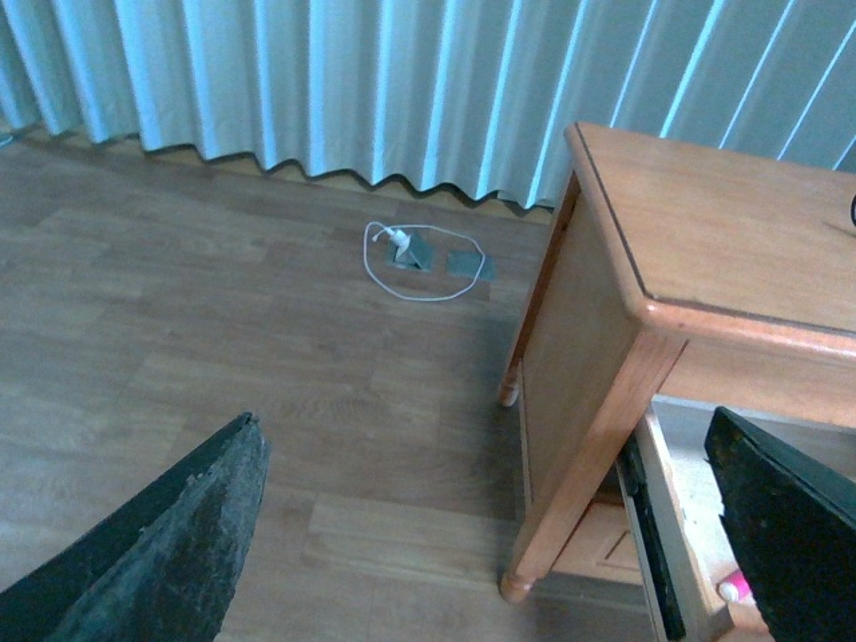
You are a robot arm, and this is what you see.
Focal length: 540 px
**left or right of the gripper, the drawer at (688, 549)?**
Right, that's it.

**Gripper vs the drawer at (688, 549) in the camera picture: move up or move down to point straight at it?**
Go down to aim at the drawer at (688, 549).

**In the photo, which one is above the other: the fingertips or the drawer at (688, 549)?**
The fingertips appear above the drawer at (688, 549) in the photo.

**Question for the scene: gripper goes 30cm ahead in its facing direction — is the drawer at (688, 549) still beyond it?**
no

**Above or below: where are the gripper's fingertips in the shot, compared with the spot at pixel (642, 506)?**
In the shot, the gripper's fingertips are above the spot at pixel (642, 506).

